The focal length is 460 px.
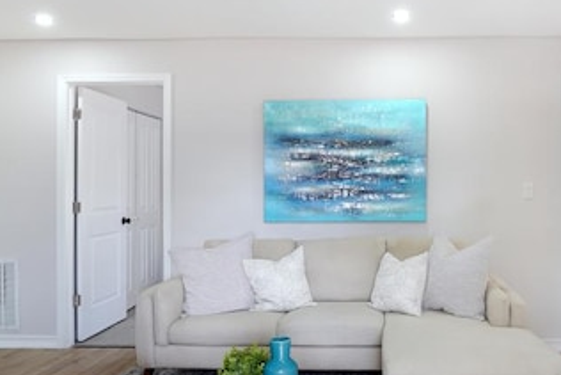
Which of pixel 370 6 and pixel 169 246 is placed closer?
pixel 370 6

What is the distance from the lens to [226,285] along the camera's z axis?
301 centimetres

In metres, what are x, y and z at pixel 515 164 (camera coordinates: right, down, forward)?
(1.78, -0.18, 3.22)

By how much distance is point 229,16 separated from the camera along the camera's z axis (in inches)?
131

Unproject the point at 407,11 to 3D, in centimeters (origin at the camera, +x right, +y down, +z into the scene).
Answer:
(84, -114, 296)

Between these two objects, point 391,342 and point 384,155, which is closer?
point 391,342

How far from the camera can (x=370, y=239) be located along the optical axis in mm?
3191

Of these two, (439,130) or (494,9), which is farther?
(439,130)

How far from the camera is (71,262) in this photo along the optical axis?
3.99 metres

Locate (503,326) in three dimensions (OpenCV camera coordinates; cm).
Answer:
(126, 79, 239)

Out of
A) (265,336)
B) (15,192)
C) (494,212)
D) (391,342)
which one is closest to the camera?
(391,342)

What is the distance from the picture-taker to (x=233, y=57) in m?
3.75

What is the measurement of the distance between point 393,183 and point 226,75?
1.53 m

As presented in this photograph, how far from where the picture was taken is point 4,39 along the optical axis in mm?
4145

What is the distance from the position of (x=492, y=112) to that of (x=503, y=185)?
559mm

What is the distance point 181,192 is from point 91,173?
87 centimetres

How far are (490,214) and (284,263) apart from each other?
158 centimetres

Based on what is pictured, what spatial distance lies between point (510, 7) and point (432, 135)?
1006mm

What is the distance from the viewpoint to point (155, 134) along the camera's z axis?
5443 millimetres

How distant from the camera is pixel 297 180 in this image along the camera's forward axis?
3.55 metres

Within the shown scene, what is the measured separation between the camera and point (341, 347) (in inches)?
103

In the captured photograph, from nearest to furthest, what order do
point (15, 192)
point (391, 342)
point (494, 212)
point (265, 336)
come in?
point (391, 342) → point (265, 336) → point (494, 212) → point (15, 192)

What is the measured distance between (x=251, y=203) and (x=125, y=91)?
2165mm
